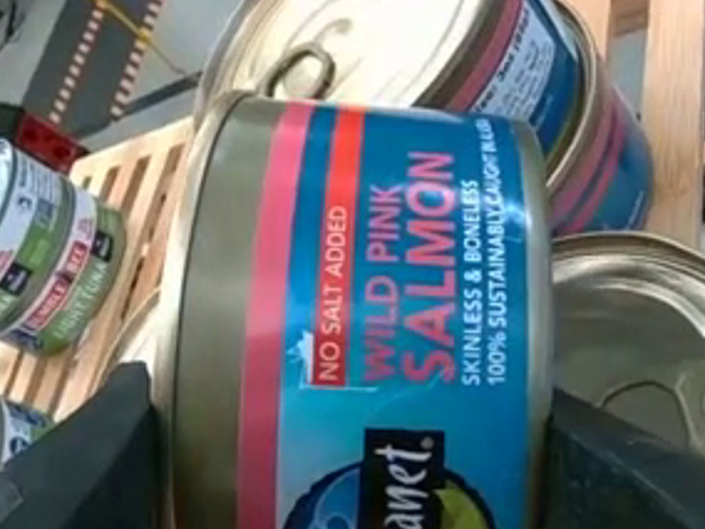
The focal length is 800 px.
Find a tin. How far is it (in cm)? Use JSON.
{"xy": [398, 11], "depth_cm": 16.9}
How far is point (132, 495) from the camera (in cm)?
8.4
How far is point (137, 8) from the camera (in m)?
3.049
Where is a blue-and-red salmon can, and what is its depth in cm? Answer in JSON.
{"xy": [353, 363], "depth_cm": 8.7}
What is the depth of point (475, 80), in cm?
15.4
